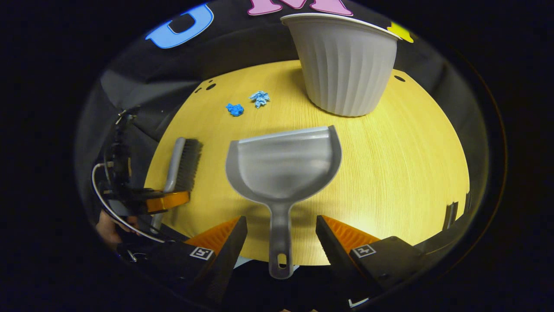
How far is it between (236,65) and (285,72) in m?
0.260

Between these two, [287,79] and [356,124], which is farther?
[287,79]

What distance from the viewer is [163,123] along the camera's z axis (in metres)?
0.560

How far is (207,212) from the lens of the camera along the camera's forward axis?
22.6cm

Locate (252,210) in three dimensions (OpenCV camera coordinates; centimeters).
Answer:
(-4.1, 9.6, 21.3)

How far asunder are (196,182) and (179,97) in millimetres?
629

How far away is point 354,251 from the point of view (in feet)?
0.198

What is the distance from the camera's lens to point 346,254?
6.4cm

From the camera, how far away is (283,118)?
0.288 m

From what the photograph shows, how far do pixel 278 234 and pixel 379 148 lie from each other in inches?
9.29

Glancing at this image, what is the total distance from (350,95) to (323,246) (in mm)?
251

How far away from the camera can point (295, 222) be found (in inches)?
7.47

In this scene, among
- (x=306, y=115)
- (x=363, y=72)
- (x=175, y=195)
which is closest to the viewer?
(x=363, y=72)

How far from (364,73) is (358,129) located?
0.427ft

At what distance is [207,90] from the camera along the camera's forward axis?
465 millimetres

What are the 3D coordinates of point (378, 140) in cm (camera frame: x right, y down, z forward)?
(19.4, -4.2, 21.5)

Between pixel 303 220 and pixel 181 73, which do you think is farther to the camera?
pixel 181 73

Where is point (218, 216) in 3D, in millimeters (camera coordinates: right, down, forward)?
(-109, 119, 219)

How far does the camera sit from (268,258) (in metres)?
0.170

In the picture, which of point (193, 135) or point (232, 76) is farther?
point (232, 76)

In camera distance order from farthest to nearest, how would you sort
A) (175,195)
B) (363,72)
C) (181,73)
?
1. (181,73)
2. (175,195)
3. (363,72)

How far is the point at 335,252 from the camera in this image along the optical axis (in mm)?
74

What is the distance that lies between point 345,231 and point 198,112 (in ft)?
1.655
